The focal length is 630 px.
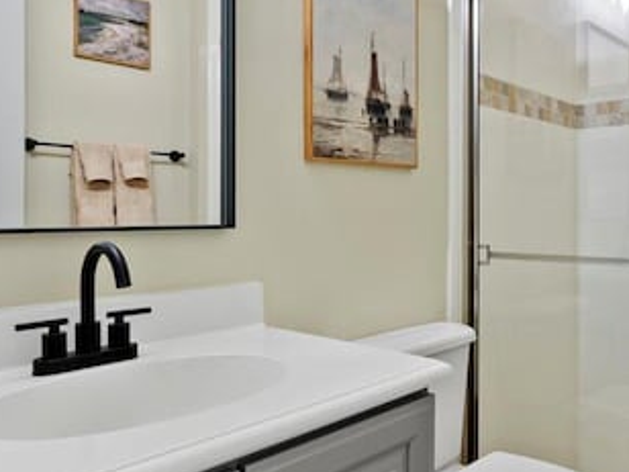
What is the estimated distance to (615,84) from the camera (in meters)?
1.98

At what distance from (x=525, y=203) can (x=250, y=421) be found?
1.50 metres

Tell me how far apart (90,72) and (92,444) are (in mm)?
741

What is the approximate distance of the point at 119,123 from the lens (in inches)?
51.7

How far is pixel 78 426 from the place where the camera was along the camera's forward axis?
1130 mm

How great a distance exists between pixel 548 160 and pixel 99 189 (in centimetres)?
145

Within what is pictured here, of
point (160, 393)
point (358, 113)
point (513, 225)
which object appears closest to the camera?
point (160, 393)

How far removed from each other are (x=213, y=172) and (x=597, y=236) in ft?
4.27

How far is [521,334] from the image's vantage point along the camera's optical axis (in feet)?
6.80

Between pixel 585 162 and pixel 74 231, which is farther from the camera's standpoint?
pixel 585 162

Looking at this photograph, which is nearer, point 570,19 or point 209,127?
point 209,127

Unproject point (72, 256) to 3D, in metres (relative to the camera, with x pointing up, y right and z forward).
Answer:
(-0.04, -0.43, 1.27)

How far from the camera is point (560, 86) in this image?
2.08m

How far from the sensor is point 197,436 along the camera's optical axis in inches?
31.9

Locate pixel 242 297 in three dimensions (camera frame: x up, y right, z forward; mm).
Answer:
(-135, -149, 1463)

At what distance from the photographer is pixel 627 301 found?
192cm

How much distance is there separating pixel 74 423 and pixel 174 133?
23.0 inches

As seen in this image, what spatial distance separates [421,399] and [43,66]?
2.91 feet

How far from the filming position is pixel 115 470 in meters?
0.73

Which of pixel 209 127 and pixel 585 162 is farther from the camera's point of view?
pixel 585 162

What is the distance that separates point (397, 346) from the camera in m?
1.61

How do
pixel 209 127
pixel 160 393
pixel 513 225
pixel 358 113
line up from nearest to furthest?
pixel 160 393 < pixel 209 127 < pixel 358 113 < pixel 513 225

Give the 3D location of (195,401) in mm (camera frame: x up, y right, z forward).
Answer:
(-299, -205, 1219)
